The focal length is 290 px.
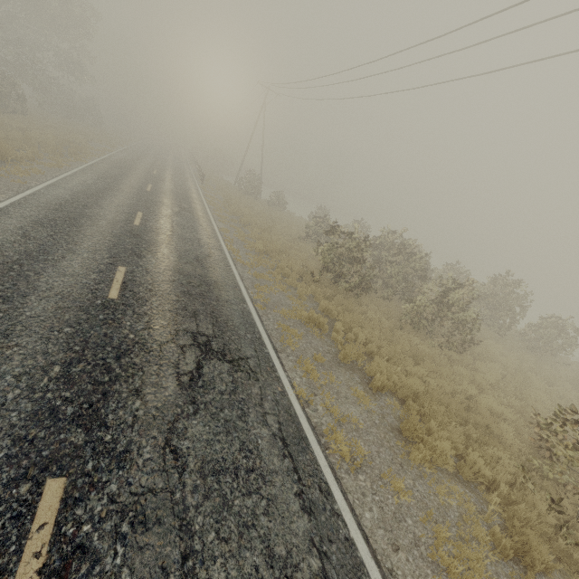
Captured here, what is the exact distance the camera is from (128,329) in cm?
582

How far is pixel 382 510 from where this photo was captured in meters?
4.65

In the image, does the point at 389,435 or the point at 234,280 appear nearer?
the point at 389,435

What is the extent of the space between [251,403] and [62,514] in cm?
289

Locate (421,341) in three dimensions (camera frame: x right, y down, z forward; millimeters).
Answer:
(5314, 2100, 11688)

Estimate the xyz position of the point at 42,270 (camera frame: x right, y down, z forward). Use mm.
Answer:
(-5578, -420, 6551)

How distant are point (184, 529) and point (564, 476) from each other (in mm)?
8505

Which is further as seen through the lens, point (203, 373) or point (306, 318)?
point (306, 318)

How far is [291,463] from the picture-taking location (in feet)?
15.0

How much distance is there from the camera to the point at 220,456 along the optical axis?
4199 millimetres

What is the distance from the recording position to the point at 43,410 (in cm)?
384

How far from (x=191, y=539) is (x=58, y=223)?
9782 mm

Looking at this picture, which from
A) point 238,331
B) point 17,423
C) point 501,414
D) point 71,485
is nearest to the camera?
point 71,485

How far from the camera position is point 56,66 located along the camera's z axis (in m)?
30.1

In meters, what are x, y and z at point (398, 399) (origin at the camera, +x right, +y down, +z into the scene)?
(2.92, 2.94, 7.75)

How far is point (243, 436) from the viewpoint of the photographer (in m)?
4.66

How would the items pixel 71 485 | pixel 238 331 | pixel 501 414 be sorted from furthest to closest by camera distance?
pixel 501 414, pixel 238 331, pixel 71 485

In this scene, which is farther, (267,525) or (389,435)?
(389,435)

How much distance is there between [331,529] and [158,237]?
10421mm

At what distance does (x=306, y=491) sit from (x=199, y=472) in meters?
1.59

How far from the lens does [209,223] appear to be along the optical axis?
1597 centimetres
